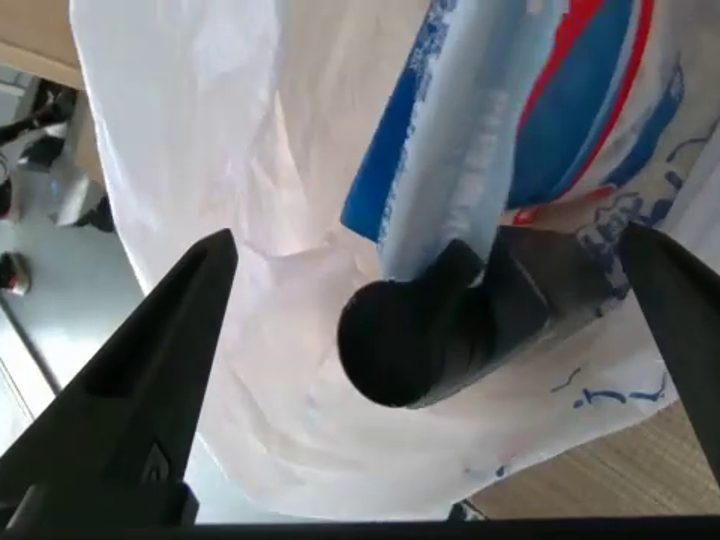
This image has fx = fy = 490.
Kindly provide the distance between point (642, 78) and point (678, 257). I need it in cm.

10.3 centimetres

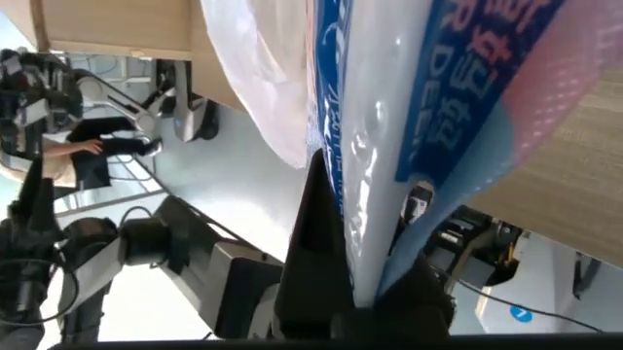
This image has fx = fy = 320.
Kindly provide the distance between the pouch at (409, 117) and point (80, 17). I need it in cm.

72.0 centimetres

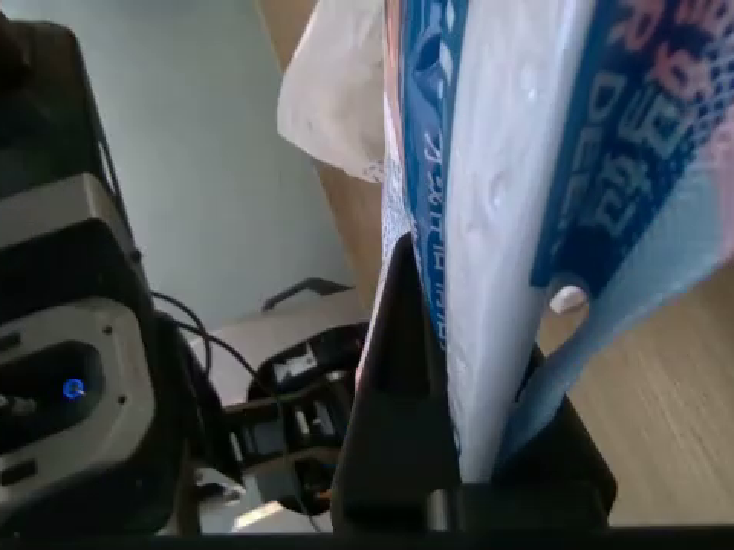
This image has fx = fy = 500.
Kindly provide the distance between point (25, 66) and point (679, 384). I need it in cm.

70.4 centimetres

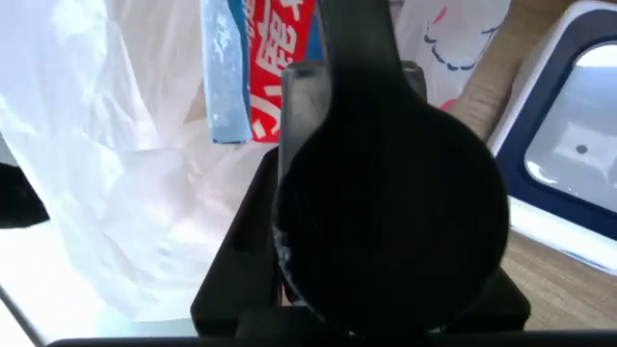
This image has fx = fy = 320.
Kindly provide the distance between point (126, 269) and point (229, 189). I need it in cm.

8.2 centimetres

